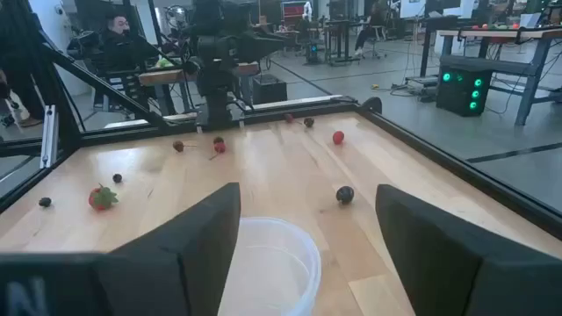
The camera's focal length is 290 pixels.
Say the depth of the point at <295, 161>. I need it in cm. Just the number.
53.6

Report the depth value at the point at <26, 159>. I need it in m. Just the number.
0.659

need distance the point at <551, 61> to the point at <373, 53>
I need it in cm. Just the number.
241.9

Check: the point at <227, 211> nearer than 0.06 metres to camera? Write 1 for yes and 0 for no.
0

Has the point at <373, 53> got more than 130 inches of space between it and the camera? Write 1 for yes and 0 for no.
1

